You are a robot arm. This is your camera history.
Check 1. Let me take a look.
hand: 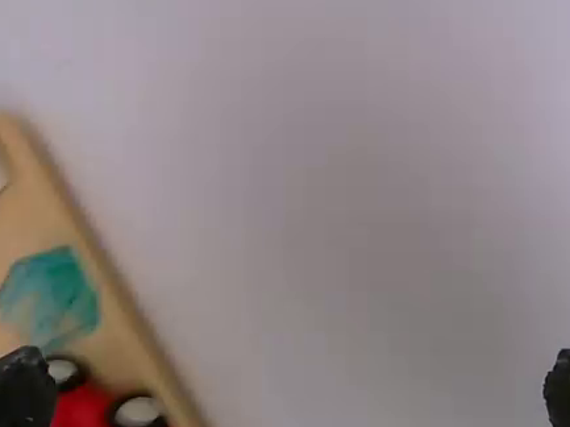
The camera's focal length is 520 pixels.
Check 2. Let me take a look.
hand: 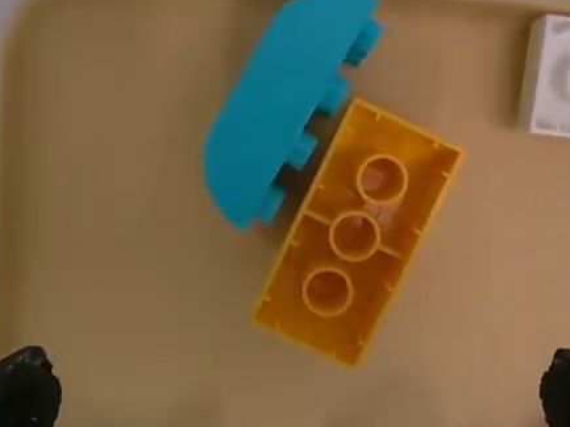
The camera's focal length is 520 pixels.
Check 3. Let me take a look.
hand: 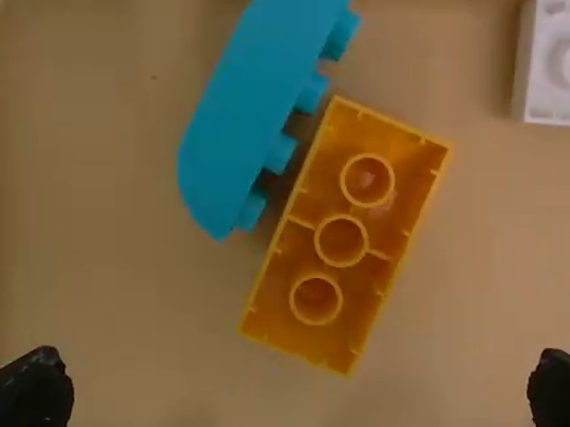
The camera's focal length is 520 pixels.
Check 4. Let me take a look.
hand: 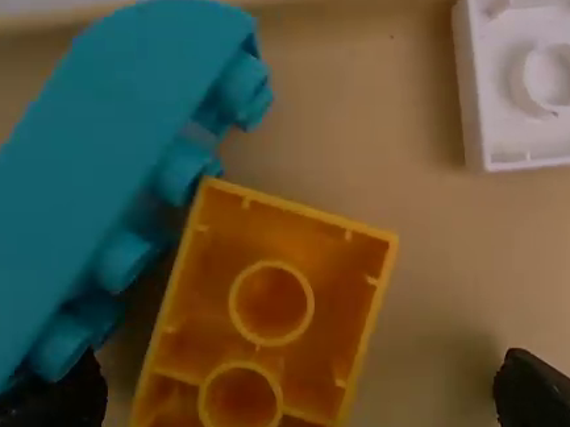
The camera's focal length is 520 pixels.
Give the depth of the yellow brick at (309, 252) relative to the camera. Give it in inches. About 3.3 inches.
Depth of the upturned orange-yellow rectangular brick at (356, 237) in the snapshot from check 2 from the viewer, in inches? About 5.4 inches.
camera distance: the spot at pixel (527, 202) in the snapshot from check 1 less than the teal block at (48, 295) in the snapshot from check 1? Yes.
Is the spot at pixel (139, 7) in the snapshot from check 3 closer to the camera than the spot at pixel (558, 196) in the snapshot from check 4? No.
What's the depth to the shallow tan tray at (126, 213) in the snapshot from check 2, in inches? About 6.3 inches.
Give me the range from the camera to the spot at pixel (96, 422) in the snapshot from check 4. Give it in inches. About 3.7 inches.
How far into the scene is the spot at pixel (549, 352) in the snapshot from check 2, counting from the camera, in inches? About 6.3 inches.
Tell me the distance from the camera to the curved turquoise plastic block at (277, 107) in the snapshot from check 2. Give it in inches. About 4.8 inches.
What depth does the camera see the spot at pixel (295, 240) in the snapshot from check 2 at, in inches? About 5.4 inches.
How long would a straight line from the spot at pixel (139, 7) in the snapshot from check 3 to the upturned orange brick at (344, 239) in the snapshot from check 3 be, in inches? About 3.4 inches.
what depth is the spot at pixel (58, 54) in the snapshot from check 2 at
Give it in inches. About 6.0 inches.
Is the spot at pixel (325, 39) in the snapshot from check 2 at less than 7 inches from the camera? Yes.
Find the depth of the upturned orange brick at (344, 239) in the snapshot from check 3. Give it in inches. About 5.2 inches.
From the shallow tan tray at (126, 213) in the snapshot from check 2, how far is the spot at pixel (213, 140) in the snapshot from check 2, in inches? About 2.0 inches.
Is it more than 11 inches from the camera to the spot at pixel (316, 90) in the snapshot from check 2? No.
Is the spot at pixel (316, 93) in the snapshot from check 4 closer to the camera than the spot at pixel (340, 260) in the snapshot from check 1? Yes.
